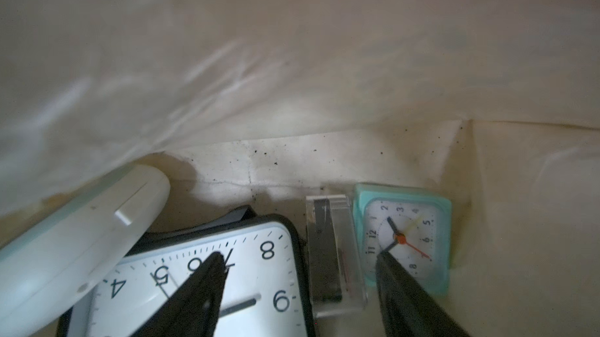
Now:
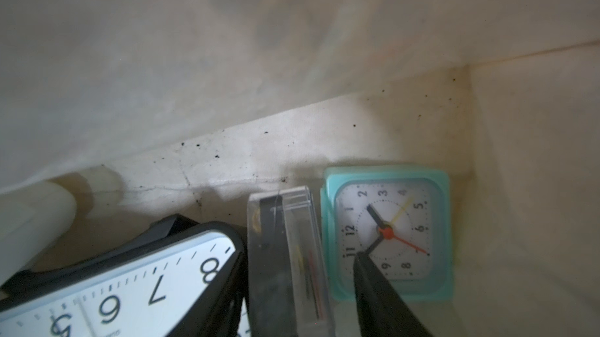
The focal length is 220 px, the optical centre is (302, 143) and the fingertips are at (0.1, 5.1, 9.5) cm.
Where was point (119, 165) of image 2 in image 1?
[204, 161]
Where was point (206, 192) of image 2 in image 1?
[260, 190]
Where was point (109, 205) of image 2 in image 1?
[187, 191]
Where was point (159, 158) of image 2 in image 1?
[235, 160]
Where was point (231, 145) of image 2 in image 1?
[288, 157]
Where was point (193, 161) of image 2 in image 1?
[258, 165]
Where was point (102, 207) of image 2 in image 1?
[182, 192]
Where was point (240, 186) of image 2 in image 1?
[288, 189]
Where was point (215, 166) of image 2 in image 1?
[272, 170]
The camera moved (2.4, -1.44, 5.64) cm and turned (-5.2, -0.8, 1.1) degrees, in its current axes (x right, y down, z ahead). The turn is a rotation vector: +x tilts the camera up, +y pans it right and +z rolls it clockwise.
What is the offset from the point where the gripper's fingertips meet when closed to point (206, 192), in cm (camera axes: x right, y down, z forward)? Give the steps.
Same point in image 1: (260, 190)
Lens distortion: small
Corrected for the turn = (260, 190) rotated by (5.2, 0.8, -1.1) degrees = (264, 170)
Shift in x = 264 − 206 = 58 px
Pixels from centre = 264 − 302 = -38 px
Depth = (focal length × move right − pixels from centre × move ahead) / shift = (220 × 2.4 − (-38) × 5.64) / 58 = (528 − (-214.32)) / 58 = 742.32 / 58 = 12.8 cm
Right of the camera ≈ -5.6 cm
Down from the camera ≈ 2.7 cm
Offset = (right, down, depth) − fingertips = (-5.6, 2.7, 12.8) − (0.1, 5.1, 9.5) = (-5.7, -2.4, 3.3) cm
Would the fingertips close on that exact spot? no
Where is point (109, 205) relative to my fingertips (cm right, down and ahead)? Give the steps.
Same point in image 1: (187, 191)
Lens distortion: small
Corrected for the turn = (187, 191) rotated by (5.2, 0.8, -1.1) degrees = (193, 172)
Shift in x = 193 − 109 = 84 px
Pixels from centre = 193 − 302 = -109 px
Depth = (focal length × move right − pixels from centre × move ahead) / shift = (220 × 2.4 − (-109) × 5.64) / 84 = (528 − (-614.76)) / 84 = 1142.76 / 84 = 13.6 cm
Right of the camera ≈ -12.0 cm
Down from the camera ≈ 3.6 cm
Offset = (right, down, depth) − fingertips = (-12.0, 3.6, 13.6) − (0.1, 5.1, 9.5) = (-12.1, -1.5, 4.1) cm
Would the fingertips close on that exact spot? no
